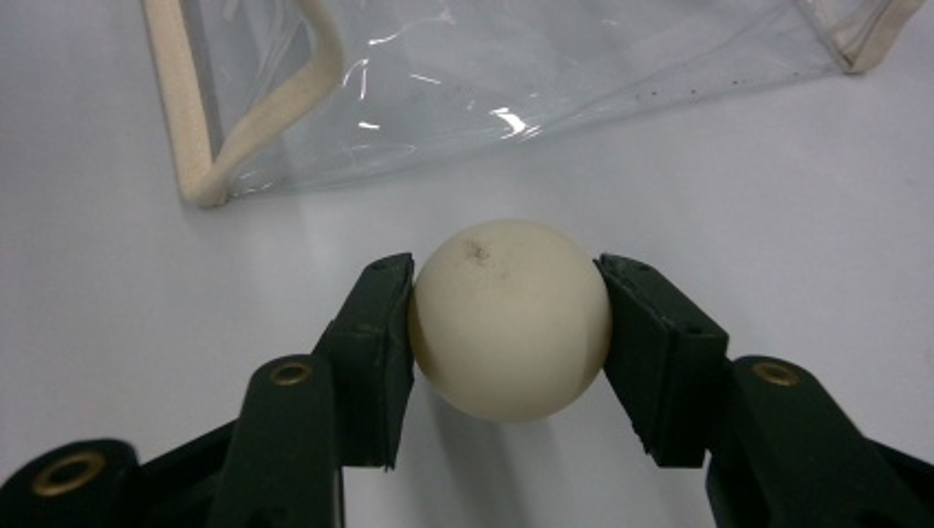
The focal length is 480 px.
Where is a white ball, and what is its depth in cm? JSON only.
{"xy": [509, 302], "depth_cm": 6.6}
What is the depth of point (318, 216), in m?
0.144
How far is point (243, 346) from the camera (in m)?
0.129
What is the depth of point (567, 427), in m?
0.127
